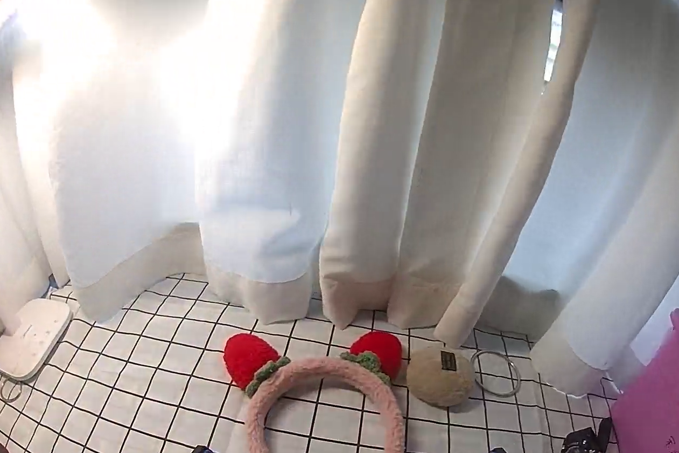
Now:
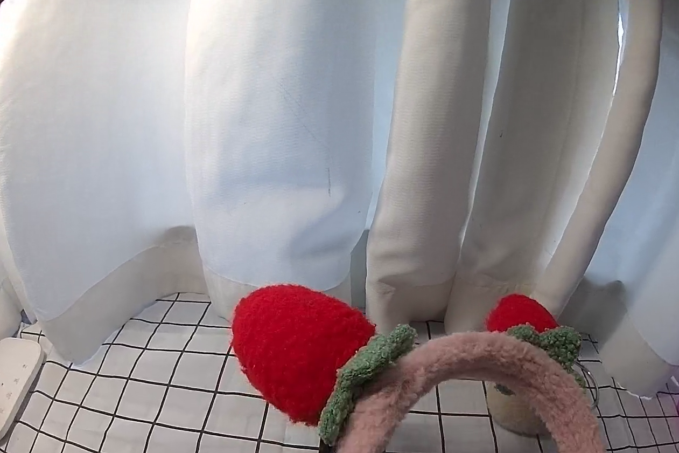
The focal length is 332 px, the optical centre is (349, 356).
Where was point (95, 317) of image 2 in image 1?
[118, 287]
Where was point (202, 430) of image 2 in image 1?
[192, 375]
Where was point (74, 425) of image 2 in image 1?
[95, 367]
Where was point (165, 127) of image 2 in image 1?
[180, 147]
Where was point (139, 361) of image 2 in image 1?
[149, 323]
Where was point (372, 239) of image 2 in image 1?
[323, 245]
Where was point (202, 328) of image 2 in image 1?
[200, 302]
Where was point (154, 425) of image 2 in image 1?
[157, 369]
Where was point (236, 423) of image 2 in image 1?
[216, 371]
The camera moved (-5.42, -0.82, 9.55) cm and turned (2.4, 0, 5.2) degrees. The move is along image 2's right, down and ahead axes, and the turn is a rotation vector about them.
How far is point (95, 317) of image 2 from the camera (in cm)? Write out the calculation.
Same point in image 1: (118, 287)
Lens distortion: too large to triangulate
Depth by eye ~ 26.6 cm
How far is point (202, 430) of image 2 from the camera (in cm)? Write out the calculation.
Same point in image 1: (192, 375)
Lens distortion: too large to triangulate
Depth by eye ~ 24.2 cm
